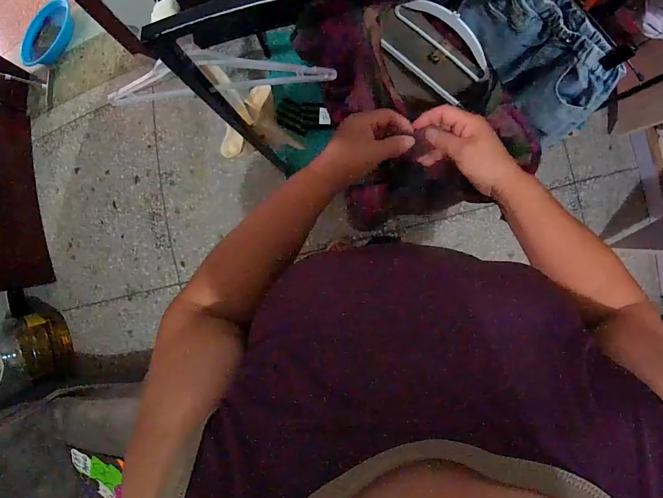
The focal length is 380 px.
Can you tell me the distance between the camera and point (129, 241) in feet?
4.641

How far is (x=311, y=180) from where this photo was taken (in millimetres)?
412

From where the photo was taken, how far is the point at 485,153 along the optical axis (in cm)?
37.5

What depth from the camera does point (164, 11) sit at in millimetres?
347

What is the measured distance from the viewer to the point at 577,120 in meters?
0.536

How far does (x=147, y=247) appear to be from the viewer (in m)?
1.427

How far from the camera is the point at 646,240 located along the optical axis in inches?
53.48

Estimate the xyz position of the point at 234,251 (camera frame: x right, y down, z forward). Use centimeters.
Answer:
(-10.2, 0.4, 39.1)

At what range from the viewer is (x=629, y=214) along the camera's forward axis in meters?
1.389

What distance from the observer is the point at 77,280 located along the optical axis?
142.0 centimetres
